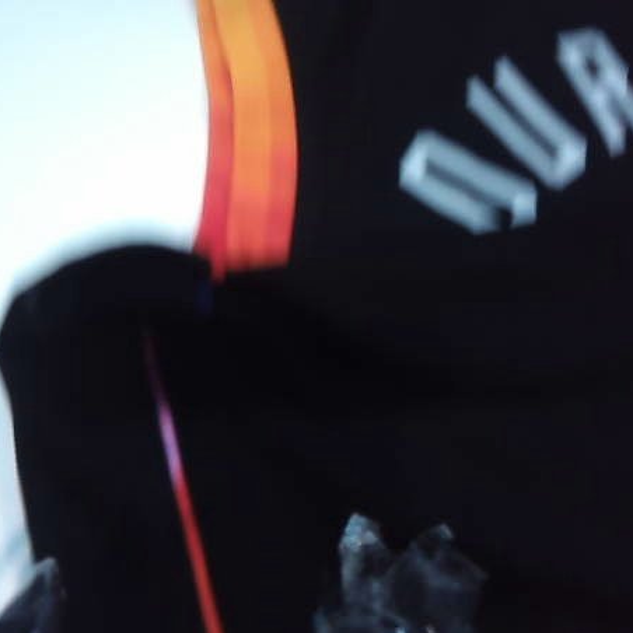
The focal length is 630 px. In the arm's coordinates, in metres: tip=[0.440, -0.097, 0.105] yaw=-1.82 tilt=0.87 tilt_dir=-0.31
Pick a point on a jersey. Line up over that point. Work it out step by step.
Jersey: pixel (420, 366)
Going straight down, the gripper lands at: (188, 585)
Offset right in the picture ≈ 0.059 m
Offset up in the picture ≈ 0.056 m
Picture right, in the arm's axes = (cos(yaw), sin(yaw)) = (cos(-1.82), sin(-1.82)) = (-0.247, -0.969)
Picture up, in the arm's axes = (-sin(yaw), cos(yaw)) = (0.969, -0.247)
Move = offset right * picture right + offset up * picture up = 0.059 * (-0.247, -0.969) + 0.056 * (0.969, -0.247) = (0.040, -0.071) m
New position = tip + move = (0.440, -0.097) + (0.040, -0.071) = (0.480, -0.168) m
Distance to move = sqrt(0.040^2 + (-0.071)^2) = 0.081 m
Lined up already (within 0.02 m)? 0.081 >= 0.02, so no
